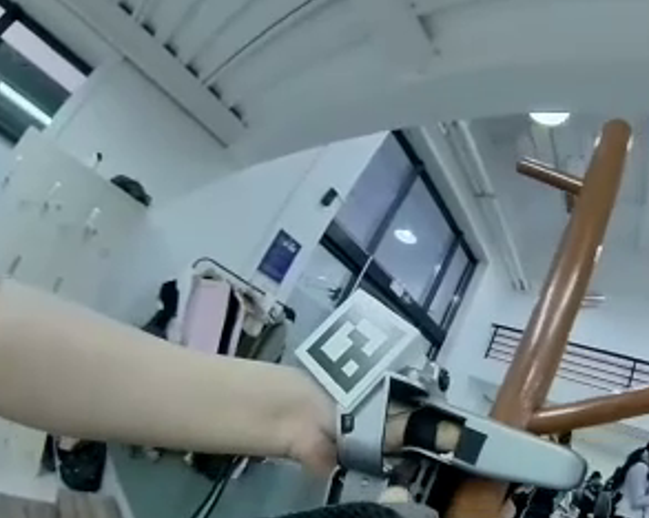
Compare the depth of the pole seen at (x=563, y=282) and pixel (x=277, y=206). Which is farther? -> Pixel (x=277, y=206).
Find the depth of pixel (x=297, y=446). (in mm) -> 215 millimetres.
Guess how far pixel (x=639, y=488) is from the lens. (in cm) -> 119.9 centimetres.
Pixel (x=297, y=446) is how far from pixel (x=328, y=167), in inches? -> 140.0 inches.
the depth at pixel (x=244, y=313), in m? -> 2.985 metres.
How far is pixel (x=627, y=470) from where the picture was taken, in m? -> 1.358 metres.
